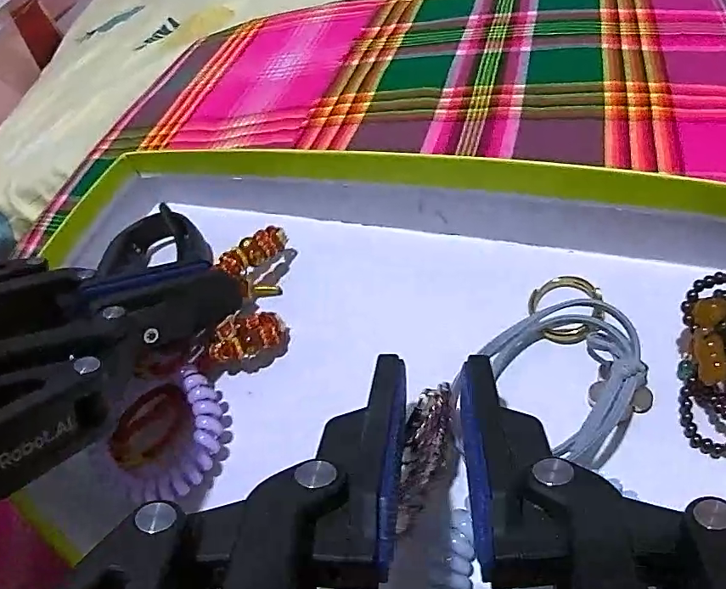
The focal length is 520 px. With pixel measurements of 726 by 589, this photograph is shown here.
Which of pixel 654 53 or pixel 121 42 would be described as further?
pixel 121 42

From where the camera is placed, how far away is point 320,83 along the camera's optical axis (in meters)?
0.27

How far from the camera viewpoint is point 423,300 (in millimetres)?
164

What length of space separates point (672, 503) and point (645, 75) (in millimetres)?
183

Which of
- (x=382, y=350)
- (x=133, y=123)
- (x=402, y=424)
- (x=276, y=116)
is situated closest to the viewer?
(x=402, y=424)

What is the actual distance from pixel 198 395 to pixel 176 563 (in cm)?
9.7

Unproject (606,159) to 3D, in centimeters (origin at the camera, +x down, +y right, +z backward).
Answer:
(-5.0, 9.0, -17.5)

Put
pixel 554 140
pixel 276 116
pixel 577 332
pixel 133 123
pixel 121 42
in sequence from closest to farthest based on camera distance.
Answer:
pixel 577 332 < pixel 554 140 < pixel 276 116 < pixel 133 123 < pixel 121 42

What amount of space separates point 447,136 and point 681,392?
0.465ft

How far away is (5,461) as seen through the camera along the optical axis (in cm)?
9.0

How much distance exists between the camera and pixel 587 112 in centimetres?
19.3

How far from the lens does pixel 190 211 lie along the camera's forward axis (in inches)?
9.19

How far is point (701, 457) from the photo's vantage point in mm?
106

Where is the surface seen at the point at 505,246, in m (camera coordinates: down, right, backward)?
(-0.015, 0.046, -0.164)

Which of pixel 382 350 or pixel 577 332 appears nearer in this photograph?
pixel 577 332

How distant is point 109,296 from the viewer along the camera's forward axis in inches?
5.74

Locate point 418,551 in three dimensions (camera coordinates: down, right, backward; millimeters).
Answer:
(65, 12, -119)

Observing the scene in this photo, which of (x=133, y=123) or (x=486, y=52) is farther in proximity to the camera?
(x=133, y=123)

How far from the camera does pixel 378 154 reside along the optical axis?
0.537ft

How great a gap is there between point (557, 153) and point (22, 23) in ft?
4.48

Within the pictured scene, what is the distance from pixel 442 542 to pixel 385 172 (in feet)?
0.37

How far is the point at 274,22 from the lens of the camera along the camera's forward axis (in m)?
0.35
